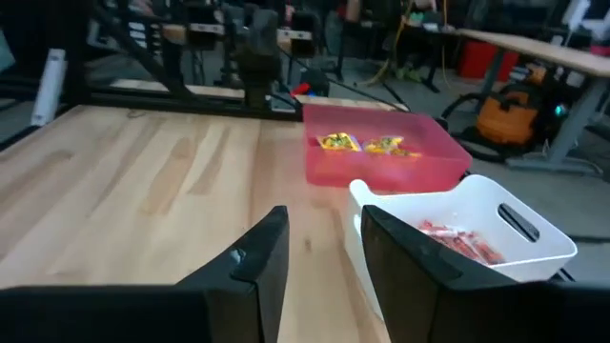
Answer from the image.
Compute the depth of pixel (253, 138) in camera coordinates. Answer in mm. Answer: 588 millimeters.
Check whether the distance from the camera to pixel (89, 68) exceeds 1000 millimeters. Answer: Nope.
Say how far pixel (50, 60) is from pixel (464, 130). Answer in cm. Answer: 303.2 centimeters.
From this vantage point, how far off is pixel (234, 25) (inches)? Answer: 16.0 inches.
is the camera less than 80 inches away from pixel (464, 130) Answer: Nope.
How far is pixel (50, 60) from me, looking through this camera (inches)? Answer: 22.2 inches.
